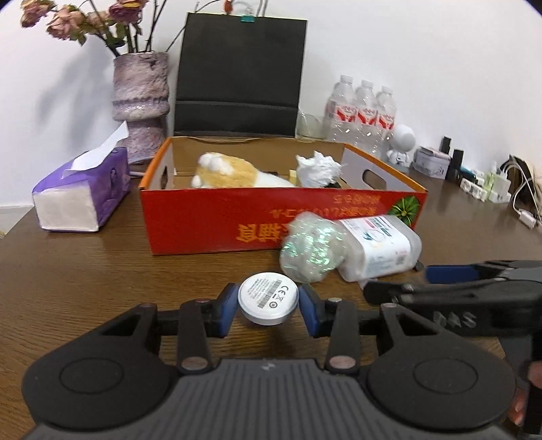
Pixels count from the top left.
The z-distance from the camera to point (351, 272) is nine inches.
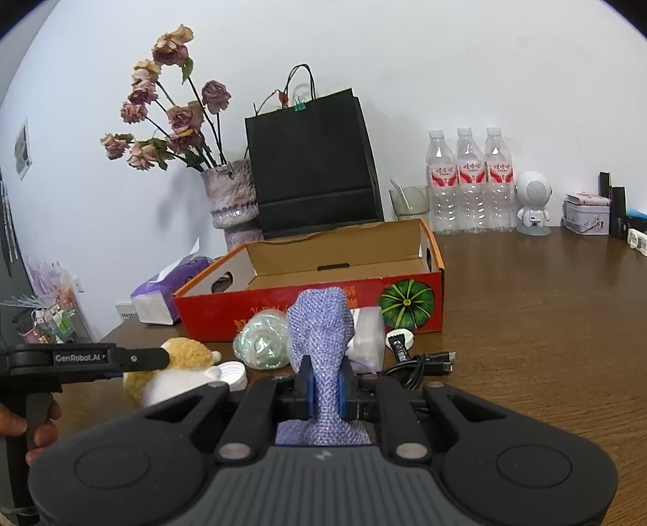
The z-distance from the camera to point (263, 223) is twenty-five inches.
